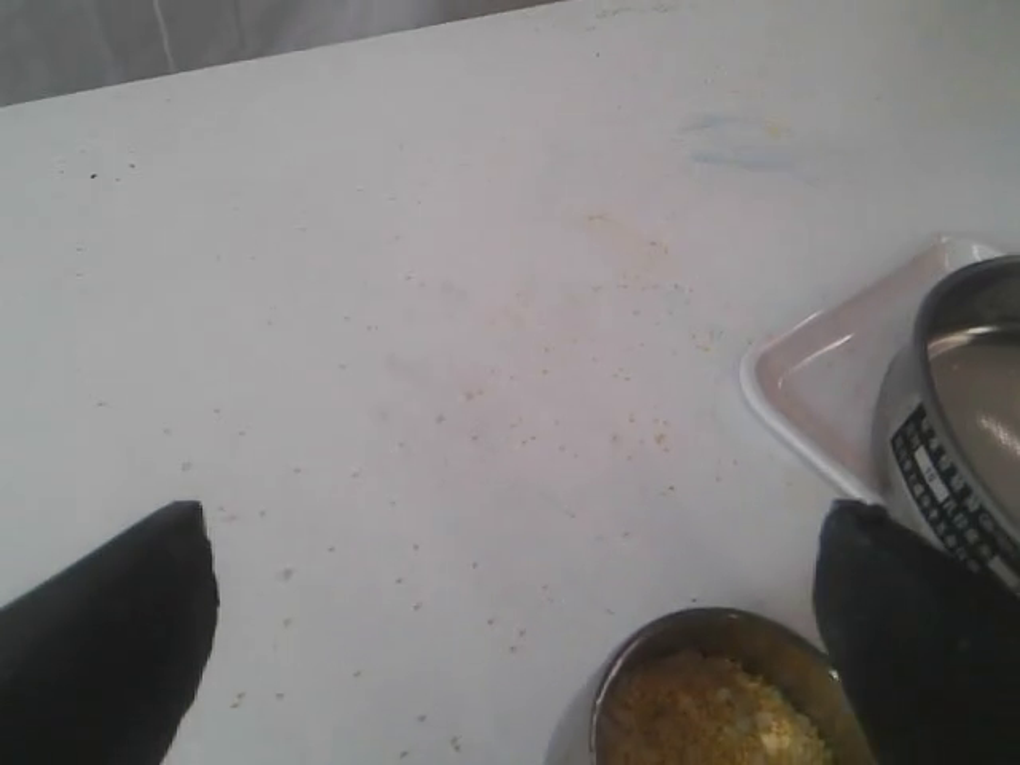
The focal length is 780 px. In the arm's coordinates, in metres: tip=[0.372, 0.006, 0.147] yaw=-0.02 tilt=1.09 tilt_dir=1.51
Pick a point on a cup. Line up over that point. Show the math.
Cup: at (639, 671)
Going straight down, the gripper lands: below the image
Error right in the image ≈ 0.038 m
Error up in the image ≈ 0.013 m
Image right, in the arm's axes = (cos(yaw), sin(yaw)) = (cos(-0.02), sin(-0.02)) = (1.000, -0.020)
Image up, in the arm's axes = (-sin(yaw), cos(yaw)) = (0.020, 1.000)
Move = error right × image right + error up × image up = 0.038 × (1.000, -0.020) + 0.013 × (0.020, 1.000) = (0.038, 0.012) m
Target = tip + move = (0.372, 0.006) + (0.038, 0.012) = (0.410, 0.018) m
Length of the move = √(0.038² + 0.012²) = 0.040 m
Lined up before the move (within 0.02 m)? 0.040 ≥ 0.02, so no
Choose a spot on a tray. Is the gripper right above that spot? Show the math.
Tray: at (813, 373)
Going straight down, the gripper lands: below the image
Error right in the image ≈ 0.145 m
Error up in the image ≈ 0.165 m
Image right, in the arm's axes = (cos(yaw), sin(yaw)) = (cos(-0.02), sin(-0.02)) = (1.000, -0.020)
Image up, in the arm's axes = (-sin(yaw), cos(yaw)) = (0.020, 1.000)
Move = error right × image right + error up × image up = 0.145 × (1.000, -0.020) + 0.165 × (0.020, 1.000) = (0.148, 0.162) m
Target = tip + move = (0.372, 0.006) + (0.148, 0.162) = (0.520, 0.168) m
Length of the move = √(0.148² + 0.162²) = 0.219 m
Lined up (within 0.02 m)? 0.219 ≥ 0.02, so no
